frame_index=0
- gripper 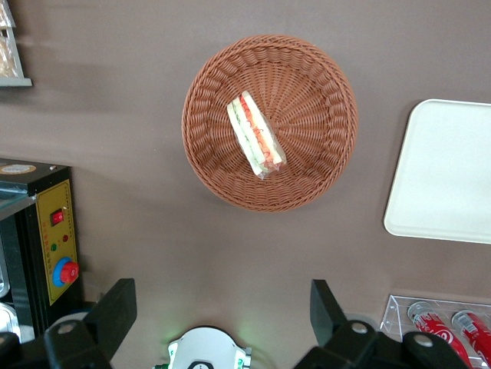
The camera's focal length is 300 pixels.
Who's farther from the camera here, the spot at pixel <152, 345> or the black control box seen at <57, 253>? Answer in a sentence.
The spot at pixel <152, 345> sits farther back.
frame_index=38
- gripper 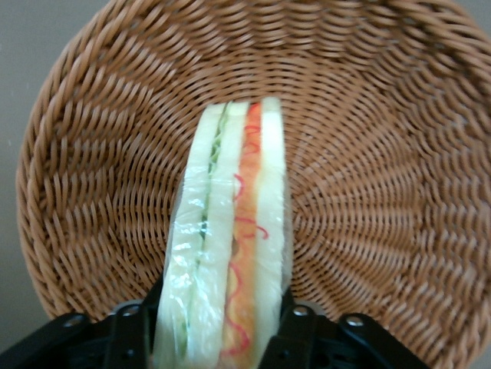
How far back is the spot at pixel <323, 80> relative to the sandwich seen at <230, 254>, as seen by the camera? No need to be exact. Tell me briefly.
Something like 66 millimeters.
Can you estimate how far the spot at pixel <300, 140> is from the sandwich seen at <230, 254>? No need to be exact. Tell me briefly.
Roughly 104 millimeters in a straight line.
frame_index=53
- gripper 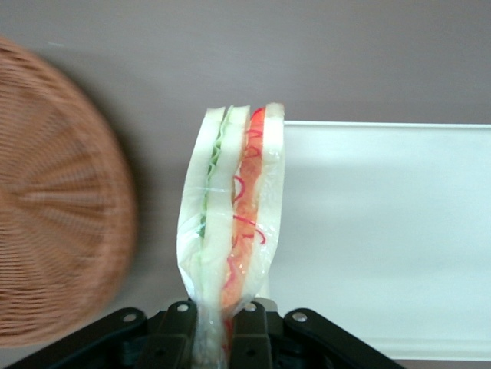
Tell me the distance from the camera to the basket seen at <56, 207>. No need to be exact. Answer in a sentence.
It's 299 millimeters away.
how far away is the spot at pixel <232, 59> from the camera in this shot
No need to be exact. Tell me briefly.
278 millimeters from the camera.
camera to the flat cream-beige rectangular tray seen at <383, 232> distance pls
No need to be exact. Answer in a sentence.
That's 314 millimeters.
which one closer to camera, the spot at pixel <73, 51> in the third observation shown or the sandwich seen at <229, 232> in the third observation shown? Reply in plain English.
Going with the sandwich seen at <229, 232> in the third observation shown.
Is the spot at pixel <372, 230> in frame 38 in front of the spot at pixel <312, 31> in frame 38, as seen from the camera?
no
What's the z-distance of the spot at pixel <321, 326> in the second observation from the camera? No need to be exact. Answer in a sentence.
I'd say 109 millimeters.
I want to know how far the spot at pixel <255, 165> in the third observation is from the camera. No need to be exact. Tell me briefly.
About 140 millimeters.
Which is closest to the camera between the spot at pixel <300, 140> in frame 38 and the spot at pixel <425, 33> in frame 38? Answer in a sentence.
The spot at pixel <425, 33> in frame 38 sits closer.
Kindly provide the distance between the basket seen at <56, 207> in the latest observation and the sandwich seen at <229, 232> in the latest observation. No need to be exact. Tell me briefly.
Approximately 253 millimeters.
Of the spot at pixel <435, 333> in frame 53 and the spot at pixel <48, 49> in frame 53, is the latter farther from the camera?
no
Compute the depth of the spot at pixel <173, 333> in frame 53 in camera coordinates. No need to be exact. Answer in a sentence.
The depth is 96 millimeters.
